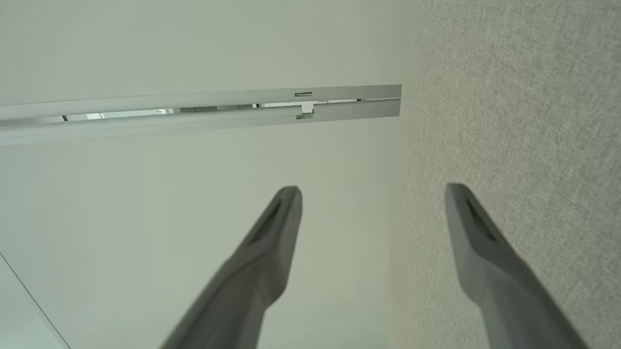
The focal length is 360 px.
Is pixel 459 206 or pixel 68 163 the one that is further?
pixel 68 163

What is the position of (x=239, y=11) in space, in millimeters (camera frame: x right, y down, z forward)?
(-127, -297, 665)

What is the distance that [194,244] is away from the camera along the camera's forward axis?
0.969m

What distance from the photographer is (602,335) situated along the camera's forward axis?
13.0cm

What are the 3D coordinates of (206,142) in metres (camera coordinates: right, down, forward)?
(-0.223, -0.071, 0.813)

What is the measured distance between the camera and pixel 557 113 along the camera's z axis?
140 mm

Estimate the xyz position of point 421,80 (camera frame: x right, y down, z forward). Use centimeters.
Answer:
(9.9, -8.4, 30.8)

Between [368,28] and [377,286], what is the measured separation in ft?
2.458

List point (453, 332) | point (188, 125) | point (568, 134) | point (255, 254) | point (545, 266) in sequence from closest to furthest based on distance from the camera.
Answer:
point (255, 254) → point (568, 134) → point (545, 266) → point (453, 332) → point (188, 125)

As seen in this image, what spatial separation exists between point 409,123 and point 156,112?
1.942 ft

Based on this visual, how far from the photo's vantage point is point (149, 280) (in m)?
1.031

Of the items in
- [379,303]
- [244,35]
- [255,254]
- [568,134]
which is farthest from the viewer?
[379,303]

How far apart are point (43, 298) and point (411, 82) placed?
1169mm

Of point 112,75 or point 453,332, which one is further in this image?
point 112,75

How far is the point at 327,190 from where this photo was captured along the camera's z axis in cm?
88.4

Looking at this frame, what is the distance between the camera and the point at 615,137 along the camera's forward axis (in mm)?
113

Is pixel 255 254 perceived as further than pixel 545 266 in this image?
No

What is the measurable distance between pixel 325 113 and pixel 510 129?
2.023ft

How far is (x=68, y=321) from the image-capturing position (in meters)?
1.114

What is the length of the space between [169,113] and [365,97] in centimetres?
40.8

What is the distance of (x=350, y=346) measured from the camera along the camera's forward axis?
123.8 centimetres

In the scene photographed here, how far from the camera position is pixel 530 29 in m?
0.151

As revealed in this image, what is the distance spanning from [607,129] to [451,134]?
0.133 m
